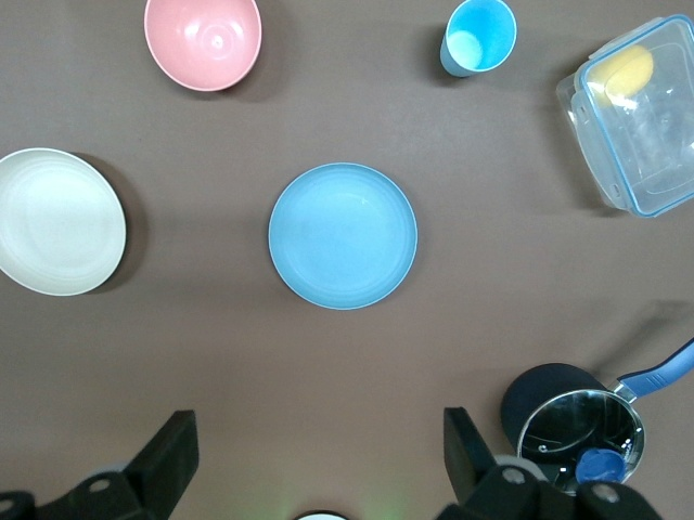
> What advance is still needed to bring the fingertips level with the blue plate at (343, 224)?
A: 41.6 centimeters
B: 80.8 centimeters
C: 157.0 centimeters
A
> Horizontal and vertical move so the jaws point at the blue plate?
A: right by 0.6 centimeters, then up by 6.2 centimeters
B: right by 0.6 centimeters, then down by 6.2 centimeters
A
